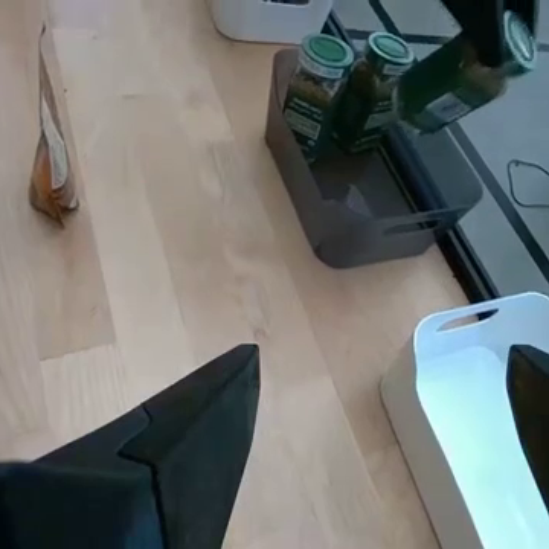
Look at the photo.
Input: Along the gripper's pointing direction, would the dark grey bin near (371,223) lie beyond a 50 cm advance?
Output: nope
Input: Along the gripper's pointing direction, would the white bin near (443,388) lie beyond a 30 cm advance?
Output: nope
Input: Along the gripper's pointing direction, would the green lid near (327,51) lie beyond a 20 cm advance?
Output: yep
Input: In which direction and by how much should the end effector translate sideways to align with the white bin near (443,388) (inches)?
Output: 3.0 in right
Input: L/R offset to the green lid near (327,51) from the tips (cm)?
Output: 1.8 cm left
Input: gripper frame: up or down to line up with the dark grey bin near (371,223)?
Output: down
